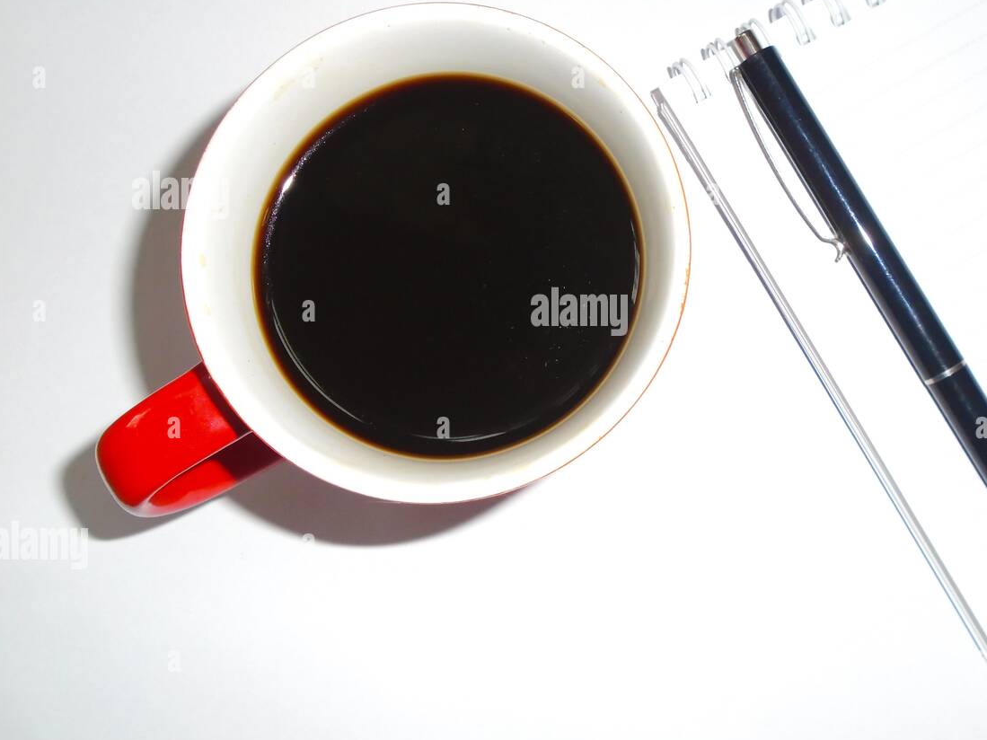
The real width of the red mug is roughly 84 millimeters.
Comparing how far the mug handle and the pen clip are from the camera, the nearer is the mug handle.
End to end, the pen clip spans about 46 millimeters.
